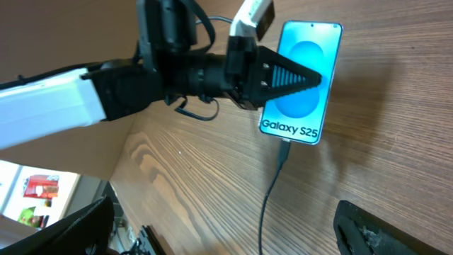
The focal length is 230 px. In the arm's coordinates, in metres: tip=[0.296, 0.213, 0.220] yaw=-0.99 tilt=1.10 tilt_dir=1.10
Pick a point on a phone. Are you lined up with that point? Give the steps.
Phone: pixel (293, 114)
Where the gripper would land if lowered straight down: (375, 228)
Error right in the picture ~ -0.034 m
Error up in the picture ~ 0.119 m
Picture right, in the arm's axes = (cos(yaw), sin(yaw)) = (cos(-0.99), sin(-0.99)) = (0.549, -0.836)
Picture up, in the arm's axes = (-sin(yaw), cos(yaw)) = (0.836, 0.549)
Move = error right * picture right + error up * picture up = -0.034 * (0.549, -0.836) + 0.119 * (0.836, 0.549) = (0.081, 0.094) m
Target = tip + move = (0.296, 0.213) + (0.081, 0.094) = (0.377, 0.307) m
Length of the move = sqrt(0.081**2 + 0.094**2) = 0.124 m
Lined up (within 0.02 m)? 0.124 >= 0.02, so no
